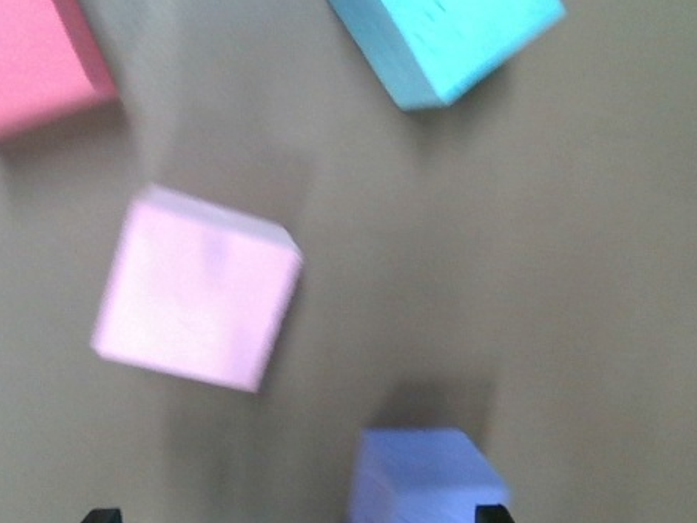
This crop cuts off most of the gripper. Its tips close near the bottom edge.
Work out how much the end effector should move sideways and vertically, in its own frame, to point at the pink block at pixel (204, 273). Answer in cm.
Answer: left by 3.9 cm / up by 6.1 cm
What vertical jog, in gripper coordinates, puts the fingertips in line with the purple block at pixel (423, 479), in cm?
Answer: down by 3.9 cm
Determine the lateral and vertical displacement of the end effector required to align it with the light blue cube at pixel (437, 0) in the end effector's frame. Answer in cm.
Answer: right by 4.6 cm / up by 15.9 cm
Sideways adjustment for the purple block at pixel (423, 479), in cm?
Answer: right by 5.1 cm
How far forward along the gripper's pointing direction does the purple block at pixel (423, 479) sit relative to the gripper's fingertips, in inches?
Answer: about 4.4 in
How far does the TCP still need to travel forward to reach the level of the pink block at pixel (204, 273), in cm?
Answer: about 6.7 cm
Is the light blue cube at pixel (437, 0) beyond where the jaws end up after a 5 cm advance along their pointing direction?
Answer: yep
